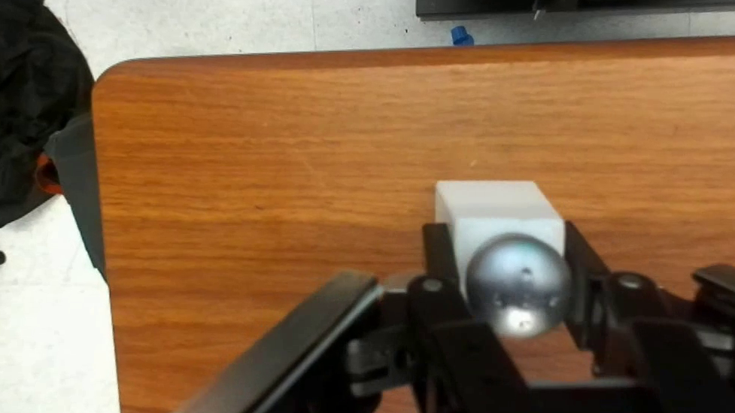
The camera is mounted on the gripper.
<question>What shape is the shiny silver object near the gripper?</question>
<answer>It is round, like a ball.</answer>
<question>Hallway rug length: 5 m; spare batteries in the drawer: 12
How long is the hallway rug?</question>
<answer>The hallway rug is 5 m long.</answer>
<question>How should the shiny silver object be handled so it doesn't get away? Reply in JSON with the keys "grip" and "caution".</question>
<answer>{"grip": "hold it gently but securely from both sides", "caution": "it could roll away if released on a flat surface"}</answer>
<question>In this image, which is closer: the spot at (713, 289) or the spot at (282, 13)?</question>
<answer>the spot at (713, 289)</answer>
<question>how far away is the spot at (1, 199) from the camera in this shot</question>
<answer>around 114.6 cm</answer>
<question>How far does the camera sit from the spot at (224, 211)?</question>
<answer>around 23.3 cm</answer>
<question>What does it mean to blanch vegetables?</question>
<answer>Boil briefly, then chill in ice water</answer>
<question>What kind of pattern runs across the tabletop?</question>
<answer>Wood grain</answer>
<question>Depth comparison between the spot located at (507, 220) and the spot at (238, 396): which is farther?</question>
<answer>the spot located at (507, 220)</answer>
